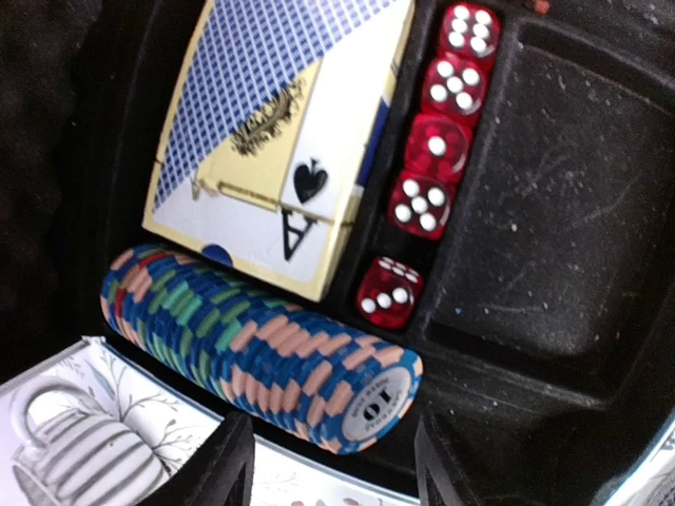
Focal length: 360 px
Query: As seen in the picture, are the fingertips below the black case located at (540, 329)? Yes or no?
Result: Yes.
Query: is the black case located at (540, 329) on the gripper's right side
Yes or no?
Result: yes
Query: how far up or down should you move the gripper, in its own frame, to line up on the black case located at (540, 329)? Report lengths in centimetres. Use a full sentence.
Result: The up/down offset of the black case located at (540, 329) from the tool axis, in the gripper frame, is 2.1 cm up.
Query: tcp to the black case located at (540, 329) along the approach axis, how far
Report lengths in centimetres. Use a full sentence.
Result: Ignoring sideways offset, the black case located at (540, 329) is ahead of the fingertips along the tool axis by 1.7 cm.
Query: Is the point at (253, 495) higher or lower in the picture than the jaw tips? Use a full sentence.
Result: The point at (253, 495) is lower in the picture.
